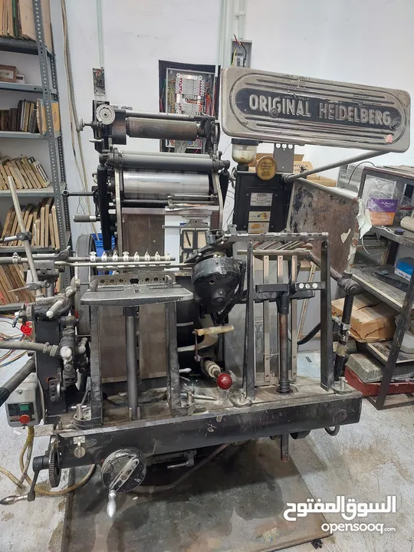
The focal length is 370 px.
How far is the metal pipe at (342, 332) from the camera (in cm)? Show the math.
Opposite edges: (348, 294), (337, 380)
True size ≈ 33.9 cm
Size in the image = √((348 - 337)² + (380 - 294)²) = 87 px
Distance = focal length · true size / size in the image = 370 · 33.9 / 87 = 144.2 cm
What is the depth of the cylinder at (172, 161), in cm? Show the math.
Opposite edges: (121, 160), (213, 163)
True size ≈ 37.0 cm
Size in the image = √((213 - 121)² + (163 - 160)²) = 92 px
Distance = focal length · true size / size in the image = 370 · 37.0 / 92 = 148.8 cm
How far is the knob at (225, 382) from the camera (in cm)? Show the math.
Opposite edges: (224, 372), (224, 390)
True size ≈ 6.1 cm
Size in the image = 390 - 372 = 18 px
Distance = focal length · true size / size in the image = 370 · 6.1 / 18 = 125.4 cm
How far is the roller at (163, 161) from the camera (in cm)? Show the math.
Opposite edges: (114, 160), (213, 164)
True size ≈ 39.6 cm
Size in the image = √((213 - 114)² + (164 - 160)²) = 99 px
Distance = focal length · true size / size in the image = 370 · 39.6 / 99 = 148.0 cm
